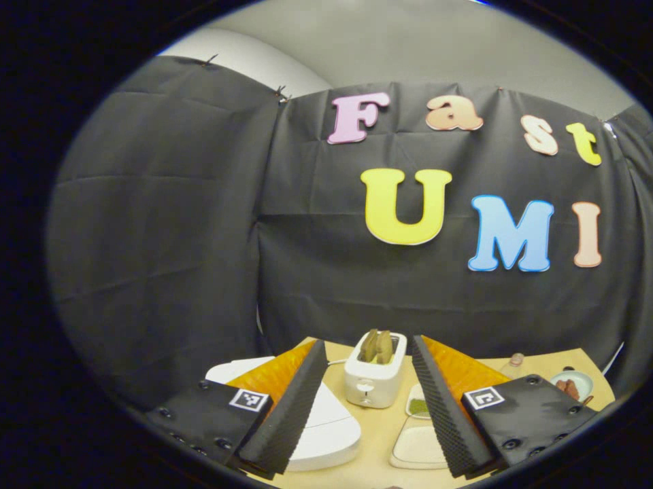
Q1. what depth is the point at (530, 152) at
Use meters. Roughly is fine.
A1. 0.49 m

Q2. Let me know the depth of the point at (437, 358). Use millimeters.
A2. 98 mm

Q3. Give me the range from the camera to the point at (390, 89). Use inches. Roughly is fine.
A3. 30 in

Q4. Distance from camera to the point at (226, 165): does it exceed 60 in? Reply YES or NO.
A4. NO

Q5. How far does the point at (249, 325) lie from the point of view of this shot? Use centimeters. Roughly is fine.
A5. 97 cm

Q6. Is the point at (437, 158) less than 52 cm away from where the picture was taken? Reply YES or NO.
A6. NO

